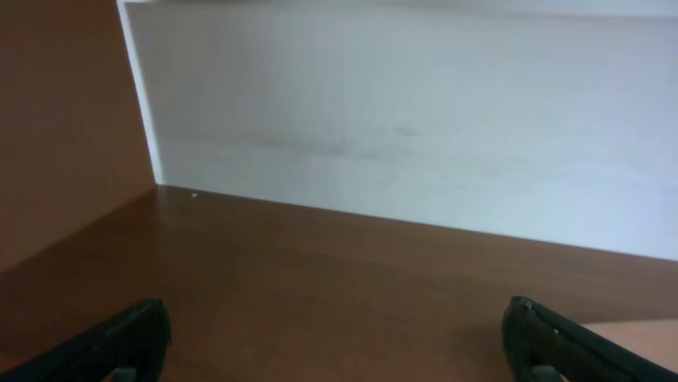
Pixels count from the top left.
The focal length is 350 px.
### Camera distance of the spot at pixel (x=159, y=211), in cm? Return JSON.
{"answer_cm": 65.3}

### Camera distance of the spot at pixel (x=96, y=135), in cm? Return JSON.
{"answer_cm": 60.0}

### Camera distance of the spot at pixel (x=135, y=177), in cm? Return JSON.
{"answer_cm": 69.4}

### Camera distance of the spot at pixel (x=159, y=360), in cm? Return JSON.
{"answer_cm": 9.0}

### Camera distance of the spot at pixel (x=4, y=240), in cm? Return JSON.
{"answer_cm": 47.3}

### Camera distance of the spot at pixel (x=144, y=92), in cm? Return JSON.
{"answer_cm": 67.9}

